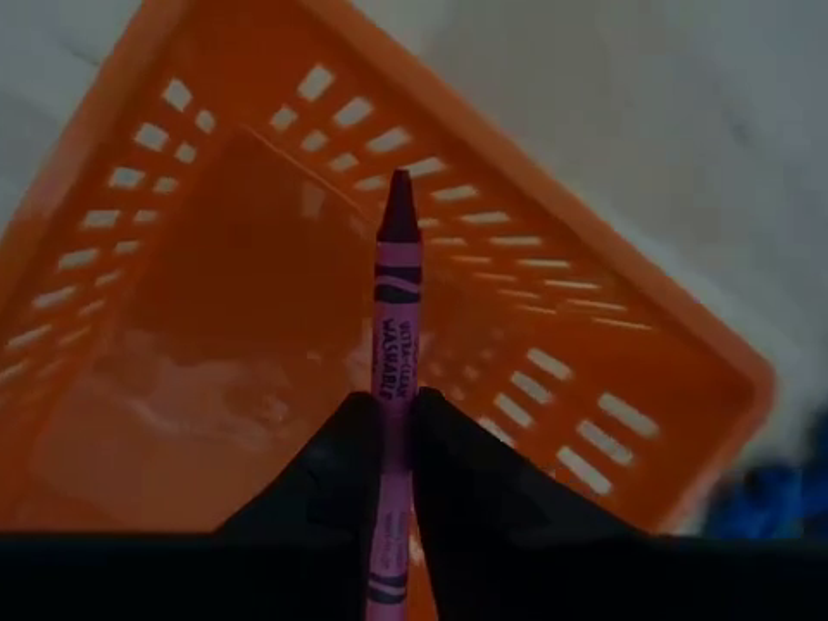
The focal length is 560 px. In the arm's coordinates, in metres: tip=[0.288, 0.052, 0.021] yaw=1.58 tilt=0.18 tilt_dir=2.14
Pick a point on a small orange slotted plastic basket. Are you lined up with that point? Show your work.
Small orange slotted plastic basket: pixel (149, 359)
Going straight down, the gripper lands at: (367, 358)
Gap right in the picture ≈ -0.050 m
Gap up in the picture ≈ 0.001 m
Picture right, in the arm's axes = (cos(yaw), sin(yaw)) = (cos(1.58), sin(1.58)) = (-0.009, 1.000)
Picture up, in the arm's axes = (-sin(yaw), cos(yaw)) = (-1.000, -0.009)
Move = gap right × picture right + gap up × picture up = -0.050 × (-0.009, 1.000) + 0.001 × (-1.000, -0.009) = (-0.001, -0.050) m
Goal = tip + move = (0.288, 0.052) + (-0.001, -0.050) = (0.287, 0.002) m
Length of the move = √((-0.001)² + (-0.050)²) = 0.050 m
Lined up (within 0.02 m)? 0.050 ≥ 0.02, so no
